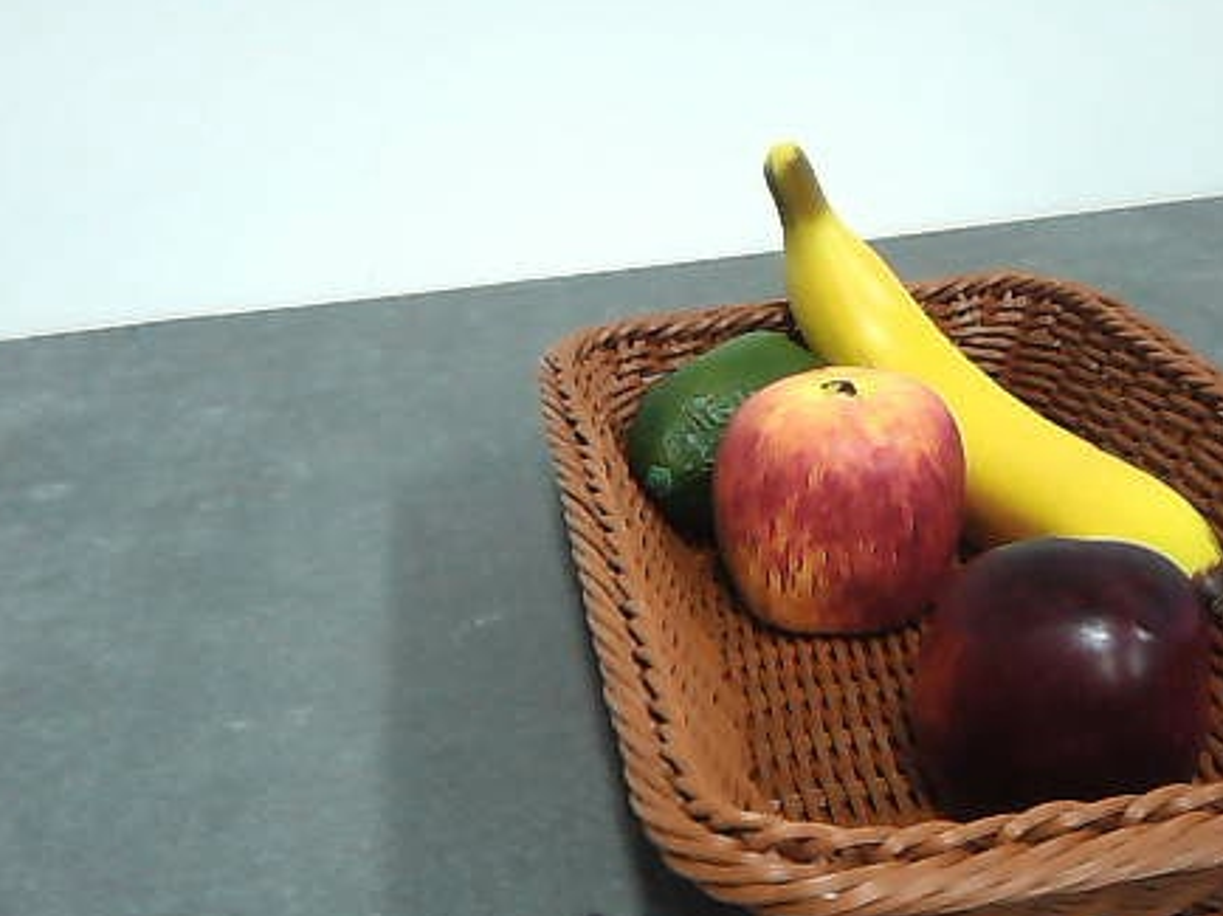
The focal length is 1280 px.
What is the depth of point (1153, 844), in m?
0.21
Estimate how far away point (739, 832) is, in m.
0.22
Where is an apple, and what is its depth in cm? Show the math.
Position in the image: (841, 458)
Edges: (839, 367), (839, 632)
Apparent span = 632 − 367 = 265 px
Physical span ≈ 7.2 cm
Depth = focal length × physical span / apparent span = 1280 × 7.2 / 265 = 34.8 cm
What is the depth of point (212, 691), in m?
0.38
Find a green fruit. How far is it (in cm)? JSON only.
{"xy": [677, 429], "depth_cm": 39.0}
